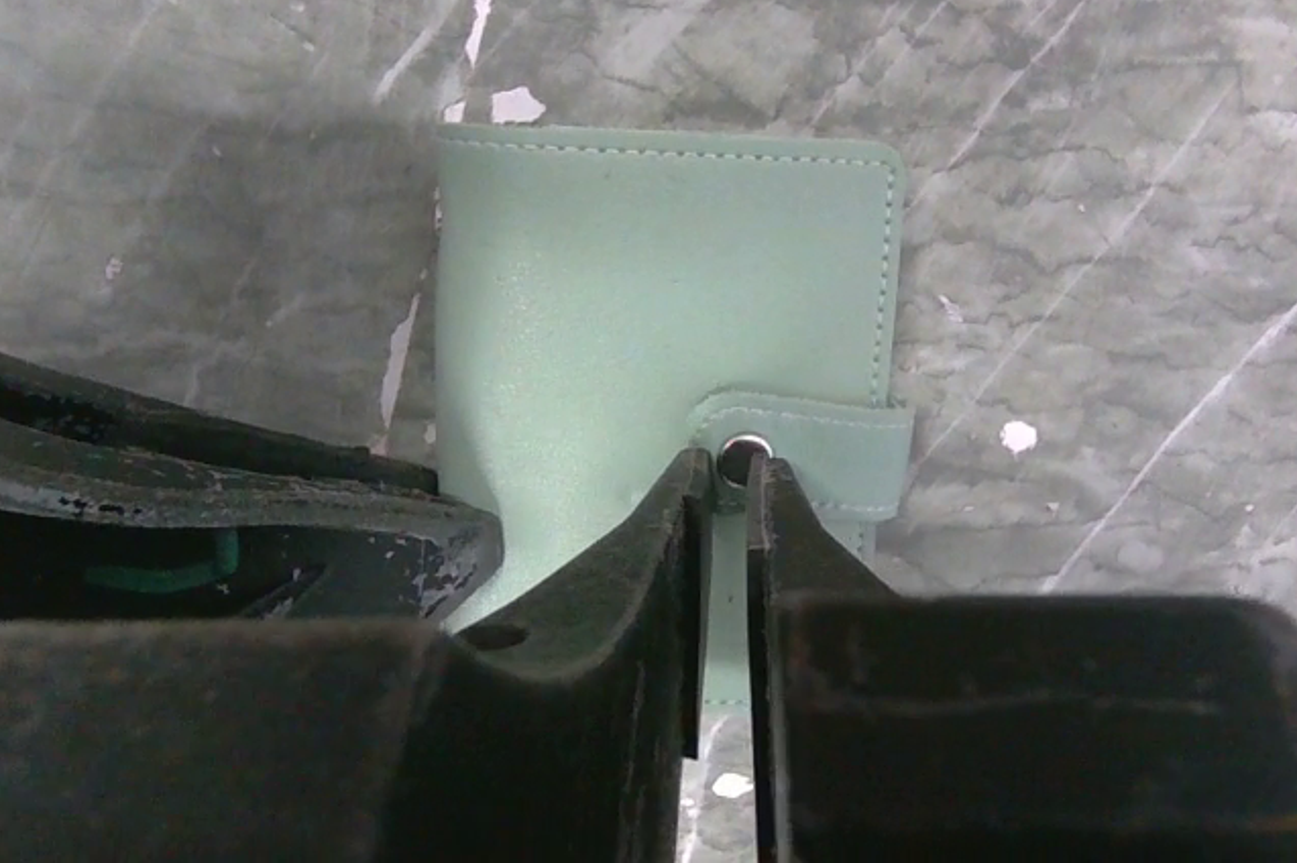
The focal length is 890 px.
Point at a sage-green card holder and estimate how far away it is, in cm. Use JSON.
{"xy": [666, 273], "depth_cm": 15.2}
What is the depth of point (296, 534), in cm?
11.5
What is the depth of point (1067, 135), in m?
0.163
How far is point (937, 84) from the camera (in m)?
0.158
